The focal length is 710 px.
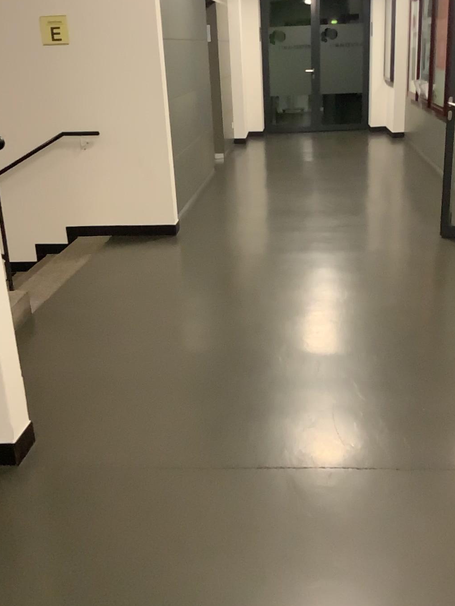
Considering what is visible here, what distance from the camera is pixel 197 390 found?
131 inches

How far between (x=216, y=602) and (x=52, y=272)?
133 inches

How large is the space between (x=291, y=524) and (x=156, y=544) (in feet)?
1.45

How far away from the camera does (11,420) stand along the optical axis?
9.07 feet

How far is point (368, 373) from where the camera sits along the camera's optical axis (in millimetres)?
3388

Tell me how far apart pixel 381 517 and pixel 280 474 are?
43 cm

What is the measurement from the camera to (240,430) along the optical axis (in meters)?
2.96

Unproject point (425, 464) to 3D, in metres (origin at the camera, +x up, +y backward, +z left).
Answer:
(-0.60, -2.63, -0.74)

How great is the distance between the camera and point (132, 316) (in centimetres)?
428

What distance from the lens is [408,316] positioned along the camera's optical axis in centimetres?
404

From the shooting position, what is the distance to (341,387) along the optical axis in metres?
3.28

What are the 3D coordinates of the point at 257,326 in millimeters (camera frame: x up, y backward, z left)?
(-134, -4030, -170)

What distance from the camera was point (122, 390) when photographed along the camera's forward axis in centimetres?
336

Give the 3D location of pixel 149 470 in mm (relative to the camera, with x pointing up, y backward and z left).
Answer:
(-635, -2711, 293)

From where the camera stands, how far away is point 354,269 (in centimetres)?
492
